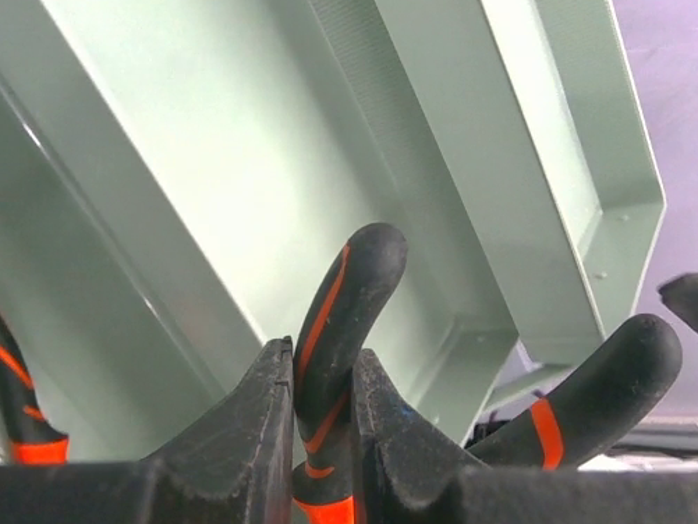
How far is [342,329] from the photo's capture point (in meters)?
0.13

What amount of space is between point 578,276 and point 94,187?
212 mm

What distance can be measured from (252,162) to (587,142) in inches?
9.85

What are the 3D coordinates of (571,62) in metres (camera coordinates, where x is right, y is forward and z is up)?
(0.139, 0.384, 0.125)

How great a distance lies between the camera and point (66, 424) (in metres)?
0.32

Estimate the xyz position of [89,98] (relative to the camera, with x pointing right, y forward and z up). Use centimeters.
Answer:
(-7.9, 18.3, 5.0)

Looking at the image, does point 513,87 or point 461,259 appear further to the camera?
point 461,259

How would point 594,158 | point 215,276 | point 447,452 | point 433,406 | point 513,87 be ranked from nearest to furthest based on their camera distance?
1. point 447,452
2. point 215,276
3. point 513,87
4. point 433,406
5. point 594,158

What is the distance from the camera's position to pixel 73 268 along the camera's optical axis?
33.1cm

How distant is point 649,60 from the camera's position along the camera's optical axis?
0.53 m

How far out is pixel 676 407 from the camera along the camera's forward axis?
74.9 centimetres

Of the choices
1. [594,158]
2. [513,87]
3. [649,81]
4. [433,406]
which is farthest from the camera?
[649,81]

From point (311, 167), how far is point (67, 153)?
11.8 centimetres

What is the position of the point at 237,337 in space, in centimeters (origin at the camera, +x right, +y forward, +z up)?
(-4.1, 22.1, -2.8)

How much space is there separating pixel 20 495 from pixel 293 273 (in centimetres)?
24.5

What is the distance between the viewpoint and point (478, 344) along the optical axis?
1.186 feet

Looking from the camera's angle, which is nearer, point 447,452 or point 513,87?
point 447,452

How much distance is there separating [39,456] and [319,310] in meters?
0.22

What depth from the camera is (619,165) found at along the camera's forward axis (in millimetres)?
411

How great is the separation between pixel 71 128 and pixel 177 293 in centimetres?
6.7

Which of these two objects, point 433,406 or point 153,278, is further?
point 433,406

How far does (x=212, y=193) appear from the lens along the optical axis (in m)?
0.25

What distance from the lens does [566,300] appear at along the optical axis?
294 mm
